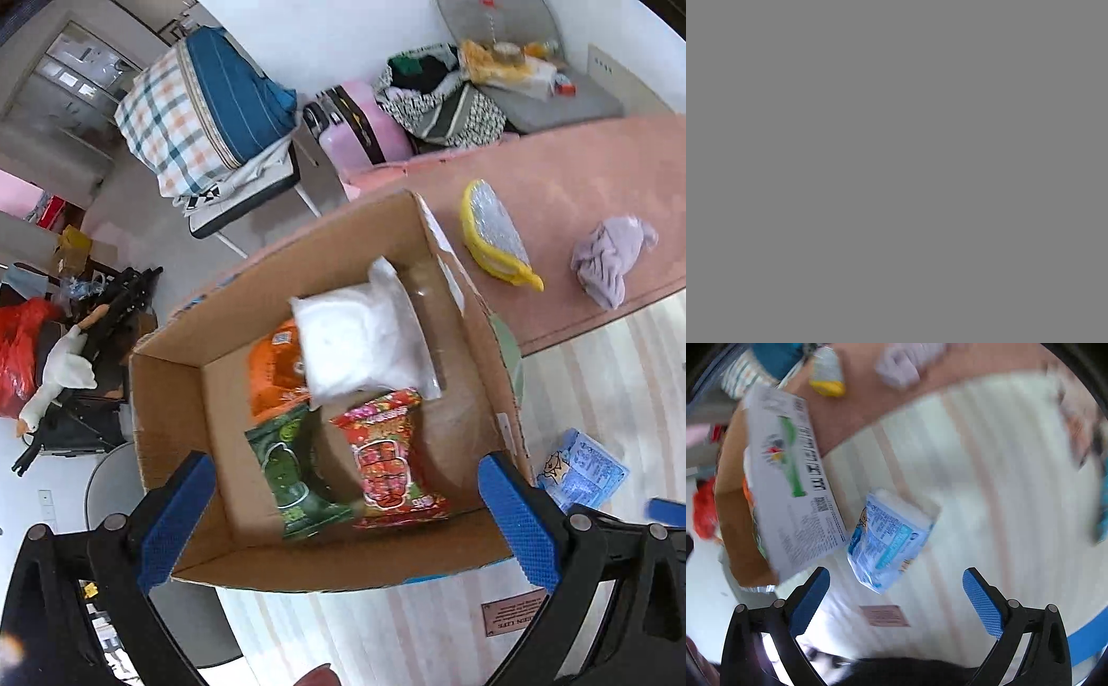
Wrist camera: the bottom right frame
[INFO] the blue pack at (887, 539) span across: 7 cm
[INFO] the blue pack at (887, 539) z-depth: 15 cm
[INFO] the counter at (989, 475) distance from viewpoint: 14 cm
